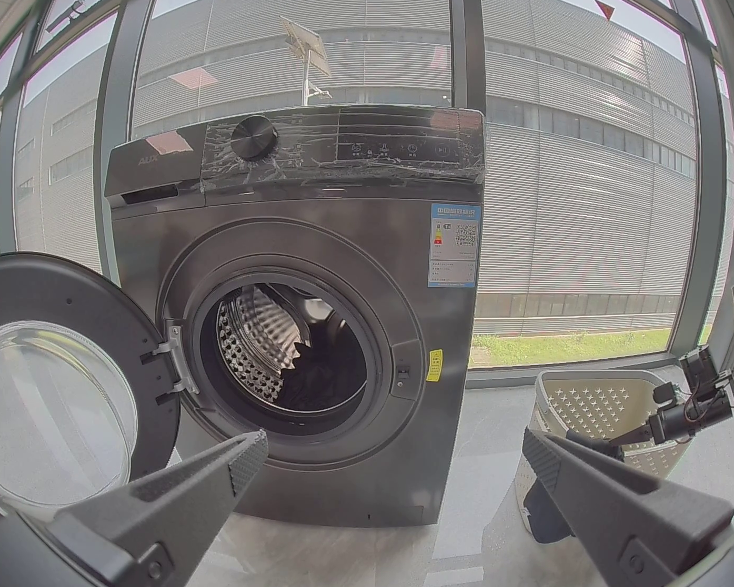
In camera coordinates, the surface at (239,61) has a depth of 0.82 meters.
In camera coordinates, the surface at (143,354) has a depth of 0.35 meters.
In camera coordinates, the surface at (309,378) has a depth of 0.55 meters.
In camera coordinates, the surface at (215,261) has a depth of 0.37 meters.
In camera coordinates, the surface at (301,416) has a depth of 0.51 meters.
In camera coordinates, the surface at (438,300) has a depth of 0.36 meters.
